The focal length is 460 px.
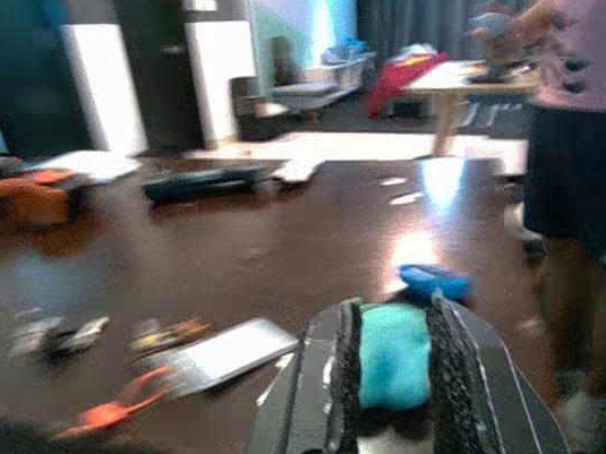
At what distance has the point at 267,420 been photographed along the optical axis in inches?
2.91

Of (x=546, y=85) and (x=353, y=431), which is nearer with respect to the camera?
(x=353, y=431)

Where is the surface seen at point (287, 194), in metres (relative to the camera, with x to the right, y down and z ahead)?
(-0.027, -0.057, 0.819)

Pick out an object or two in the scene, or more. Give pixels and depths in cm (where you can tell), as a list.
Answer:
- orange strap (101,416): 34.1 cm
- plush (394,353)

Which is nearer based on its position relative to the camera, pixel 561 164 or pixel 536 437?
pixel 536 437

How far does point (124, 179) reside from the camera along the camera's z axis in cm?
101.4

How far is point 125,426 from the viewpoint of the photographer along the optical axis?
33.1 centimetres

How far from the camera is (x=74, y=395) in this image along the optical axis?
14.43 inches

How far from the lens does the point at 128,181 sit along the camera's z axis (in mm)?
997

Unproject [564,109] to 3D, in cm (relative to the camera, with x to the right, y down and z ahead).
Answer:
(51.4, -23.1, 89.2)

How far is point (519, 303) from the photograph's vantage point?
0.420 m

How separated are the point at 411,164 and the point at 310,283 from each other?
496 millimetres

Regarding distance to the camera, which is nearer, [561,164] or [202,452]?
[202,452]

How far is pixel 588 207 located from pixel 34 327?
0.954 metres

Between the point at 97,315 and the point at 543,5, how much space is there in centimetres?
97.4

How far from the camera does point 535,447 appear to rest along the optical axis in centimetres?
6.6

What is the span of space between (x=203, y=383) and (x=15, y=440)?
13.9cm

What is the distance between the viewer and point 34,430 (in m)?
0.340
